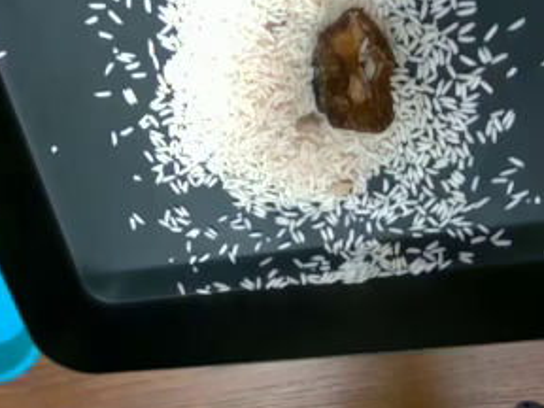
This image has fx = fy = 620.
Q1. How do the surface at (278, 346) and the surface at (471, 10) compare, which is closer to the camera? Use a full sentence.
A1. Between the surface at (278, 346) and the surface at (471, 10), the one closer to the camera is the surface at (471, 10).

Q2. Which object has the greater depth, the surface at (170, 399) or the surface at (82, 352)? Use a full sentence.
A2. Of the pair the surface at (170, 399) and the surface at (82, 352), the one farther out is the surface at (170, 399).

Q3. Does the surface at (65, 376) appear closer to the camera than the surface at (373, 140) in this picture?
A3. No.

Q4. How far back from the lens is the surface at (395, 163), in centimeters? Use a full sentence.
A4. As far as I can tell, the surface at (395, 163) is 25.6 centimeters from the camera.

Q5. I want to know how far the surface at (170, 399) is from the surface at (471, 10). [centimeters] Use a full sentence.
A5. The Euclidean distance from the surface at (170, 399) to the surface at (471, 10) measures 24.0 centimeters.

